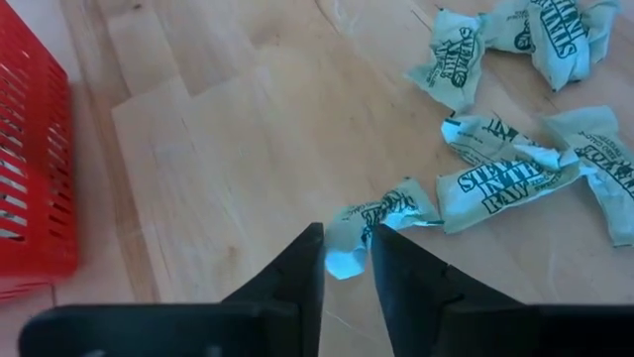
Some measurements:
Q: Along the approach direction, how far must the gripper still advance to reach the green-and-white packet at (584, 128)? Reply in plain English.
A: Ignoring sideways offset, the green-and-white packet at (584, 128) is ahead of the fingertips along the approach axis by 3.2 cm.
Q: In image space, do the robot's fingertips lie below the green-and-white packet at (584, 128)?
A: Yes.
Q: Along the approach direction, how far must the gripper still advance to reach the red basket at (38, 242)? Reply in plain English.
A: Ignoring sideways offset, the red basket at (38, 242) is ahead of the fingertips along the approach axis by 1.0 cm.
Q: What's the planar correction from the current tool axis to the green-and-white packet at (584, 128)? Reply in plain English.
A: To center the green-and-white packet at (584, 128) on the tool axis, the gripper moves 9.7 cm to the right and 3.2 cm up.
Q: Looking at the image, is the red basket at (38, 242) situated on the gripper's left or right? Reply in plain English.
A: Compared with the jaws, the red basket at (38, 242) is off to the left.
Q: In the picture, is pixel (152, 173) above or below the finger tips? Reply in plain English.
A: In the picture, pixel (152, 173) is above the finger tips.
